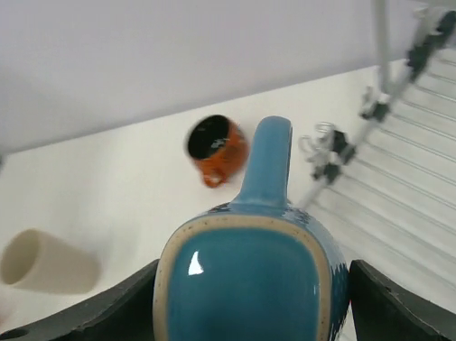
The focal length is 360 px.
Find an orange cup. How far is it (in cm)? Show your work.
Location: (209, 134)
Edges: (202, 120), (232, 174)
Size in the image = √((232 − 202)² + (174 − 120)²) = 62 px
True size ≈ 8.9 cm
Distance from the camera = focal length × true size / size in the image = 360 × 8.9 / 62 = 51.7 cm
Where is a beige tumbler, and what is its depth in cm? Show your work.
Location: (39, 262)
Edges: (43, 291), (56, 238)
Size in the image = √((56 − 43)² + (291 − 238)²) = 55 px
True size ≈ 7.1 cm
Distance from the camera = focal length × true size / size in the image = 360 × 7.1 / 55 = 46.5 cm
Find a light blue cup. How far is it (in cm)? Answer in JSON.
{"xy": [252, 297], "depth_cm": 9.4}
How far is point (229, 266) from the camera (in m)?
0.10
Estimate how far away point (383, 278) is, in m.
0.12
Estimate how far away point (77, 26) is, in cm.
46.7
